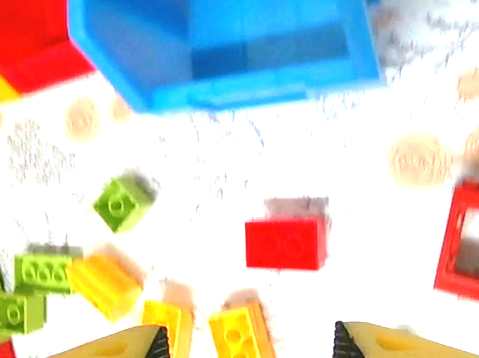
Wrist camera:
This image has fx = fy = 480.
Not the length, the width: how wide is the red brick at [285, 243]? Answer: 34 millimeters
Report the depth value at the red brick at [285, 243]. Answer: 296 millimeters
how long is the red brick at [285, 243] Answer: 51 millimeters
